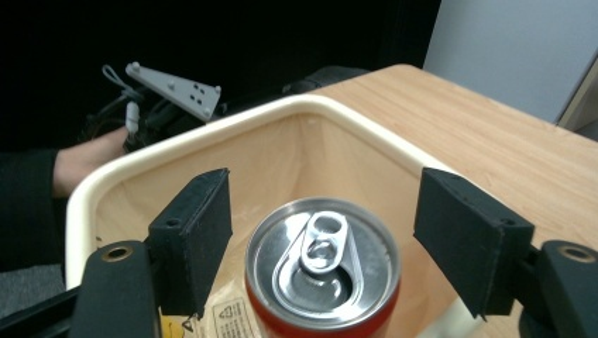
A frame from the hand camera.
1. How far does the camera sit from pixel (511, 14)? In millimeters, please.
1310 millimetres
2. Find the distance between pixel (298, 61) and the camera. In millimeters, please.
1278 millimetres
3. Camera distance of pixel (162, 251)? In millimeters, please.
68 millimetres
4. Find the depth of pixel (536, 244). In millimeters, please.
286 millimetres
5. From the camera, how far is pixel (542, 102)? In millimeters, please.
1337 millimetres
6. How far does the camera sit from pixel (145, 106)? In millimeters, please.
268 millimetres
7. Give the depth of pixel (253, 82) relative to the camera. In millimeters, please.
1196 millimetres
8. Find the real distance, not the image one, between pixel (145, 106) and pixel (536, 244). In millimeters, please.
380 millimetres
